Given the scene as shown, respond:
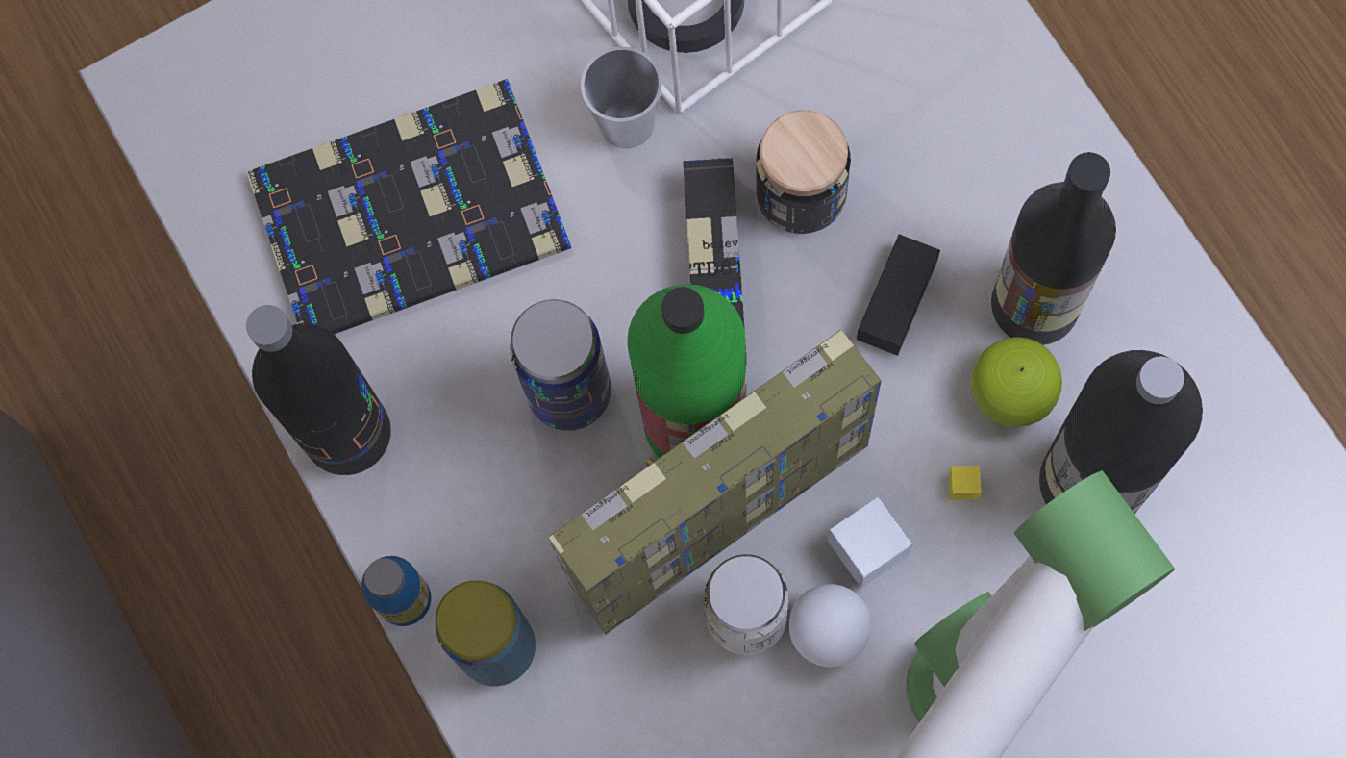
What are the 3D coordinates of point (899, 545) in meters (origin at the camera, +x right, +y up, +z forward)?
(0.183, -0.135, 1.667)

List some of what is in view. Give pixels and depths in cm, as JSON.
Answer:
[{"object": "block", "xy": [869, 542], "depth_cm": 166.9}, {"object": "book", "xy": [408, 210], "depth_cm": 180.5}]

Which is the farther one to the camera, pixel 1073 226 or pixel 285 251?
pixel 285 251

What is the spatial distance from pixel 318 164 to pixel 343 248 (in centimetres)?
8.4

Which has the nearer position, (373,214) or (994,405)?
(994,405)

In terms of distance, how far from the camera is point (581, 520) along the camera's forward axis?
1.528 m

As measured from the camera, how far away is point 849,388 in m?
1.549

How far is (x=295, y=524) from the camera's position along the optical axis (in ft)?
8.109

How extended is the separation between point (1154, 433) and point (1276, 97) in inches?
49.14

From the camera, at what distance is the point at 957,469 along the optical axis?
5.606 ft

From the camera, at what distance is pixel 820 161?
1.709m

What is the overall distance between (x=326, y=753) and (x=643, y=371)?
41.39 inches

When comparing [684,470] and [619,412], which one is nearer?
[684,470]

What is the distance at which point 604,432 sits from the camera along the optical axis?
1.754 m

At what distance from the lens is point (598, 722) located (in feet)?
5.528

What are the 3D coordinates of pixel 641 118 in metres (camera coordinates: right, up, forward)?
(-0.027, 0.221, 1.751)

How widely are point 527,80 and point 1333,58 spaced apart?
1221 mm

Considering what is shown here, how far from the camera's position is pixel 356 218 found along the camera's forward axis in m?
1.805
